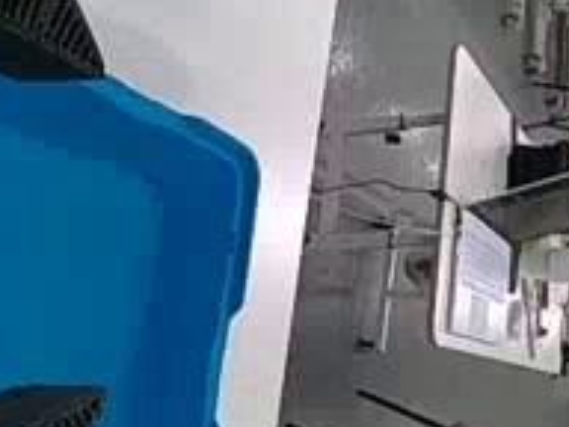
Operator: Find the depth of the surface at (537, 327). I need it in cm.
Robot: 176 centimetres.
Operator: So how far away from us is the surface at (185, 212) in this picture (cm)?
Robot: 50 centimetres.
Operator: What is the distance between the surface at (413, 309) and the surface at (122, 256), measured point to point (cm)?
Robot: 246 centimetres.
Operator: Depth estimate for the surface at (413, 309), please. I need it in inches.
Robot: 110 inches.
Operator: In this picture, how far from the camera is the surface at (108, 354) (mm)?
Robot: 469 millimetres.
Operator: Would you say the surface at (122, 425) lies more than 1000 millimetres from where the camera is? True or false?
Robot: False.
